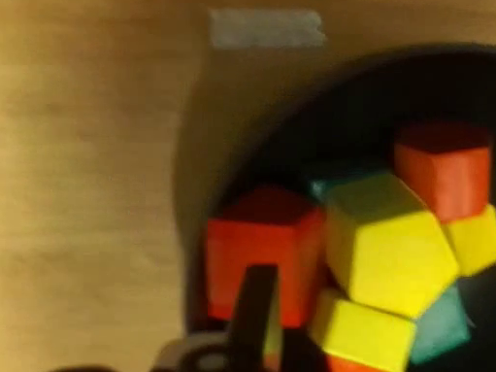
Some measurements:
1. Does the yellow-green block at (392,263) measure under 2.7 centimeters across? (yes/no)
No.
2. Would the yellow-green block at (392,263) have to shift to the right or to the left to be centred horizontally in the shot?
Left.
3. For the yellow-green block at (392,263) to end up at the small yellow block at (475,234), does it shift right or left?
Right.
